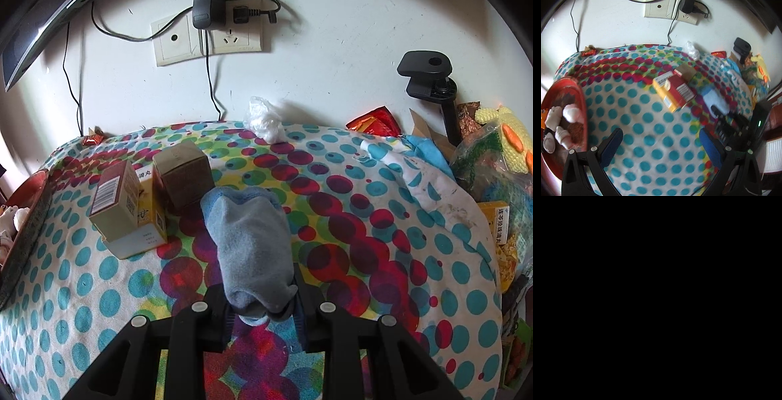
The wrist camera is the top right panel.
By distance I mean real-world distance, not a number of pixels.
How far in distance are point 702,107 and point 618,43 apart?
353 millimetres

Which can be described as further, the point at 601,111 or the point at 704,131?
the point at 601,111

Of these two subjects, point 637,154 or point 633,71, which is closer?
point 637,154

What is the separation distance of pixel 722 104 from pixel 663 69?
183 millimetres

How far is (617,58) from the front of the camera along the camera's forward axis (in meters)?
0.252

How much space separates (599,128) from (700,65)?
14.18 inches

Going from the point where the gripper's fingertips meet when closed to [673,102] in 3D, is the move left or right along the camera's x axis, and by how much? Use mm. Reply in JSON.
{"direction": "right", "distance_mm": 26}

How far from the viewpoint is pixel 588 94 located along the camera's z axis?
0.195 metres

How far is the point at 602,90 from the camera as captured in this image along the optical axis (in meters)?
0.205

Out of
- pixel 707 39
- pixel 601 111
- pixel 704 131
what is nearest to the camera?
pixel 704 131

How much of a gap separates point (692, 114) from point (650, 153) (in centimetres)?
13.2

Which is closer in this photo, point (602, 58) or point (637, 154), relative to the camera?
point (637, 154)

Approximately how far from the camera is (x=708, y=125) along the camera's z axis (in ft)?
0.691

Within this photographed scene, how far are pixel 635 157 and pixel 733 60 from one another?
54.4cm

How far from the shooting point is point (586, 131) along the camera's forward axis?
13.0cm

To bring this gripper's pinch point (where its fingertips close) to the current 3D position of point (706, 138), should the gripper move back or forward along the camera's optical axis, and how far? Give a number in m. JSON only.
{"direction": "back", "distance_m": 0.043}

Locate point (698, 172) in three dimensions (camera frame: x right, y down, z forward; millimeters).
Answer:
(89, 168, 161)

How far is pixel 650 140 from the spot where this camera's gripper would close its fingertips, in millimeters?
71

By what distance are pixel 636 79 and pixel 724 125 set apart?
23.0 centimetres

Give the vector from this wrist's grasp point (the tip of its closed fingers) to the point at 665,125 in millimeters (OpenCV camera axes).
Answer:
(9, 15, 68)

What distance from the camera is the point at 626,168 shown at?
15.0cm

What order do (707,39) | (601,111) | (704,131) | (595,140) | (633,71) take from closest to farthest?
1. (704,131)
2. (595,140)
3. (601,111)
4. (633,71)
5. (707,39)

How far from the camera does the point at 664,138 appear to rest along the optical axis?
0.188 metres

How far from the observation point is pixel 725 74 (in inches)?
11.73

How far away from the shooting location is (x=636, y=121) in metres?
0.192

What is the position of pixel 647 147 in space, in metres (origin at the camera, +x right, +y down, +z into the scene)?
(-0.027, 0.092, 0.175)

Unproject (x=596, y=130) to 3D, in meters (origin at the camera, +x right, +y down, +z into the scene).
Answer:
(-0.148, 0.064, 0.169)
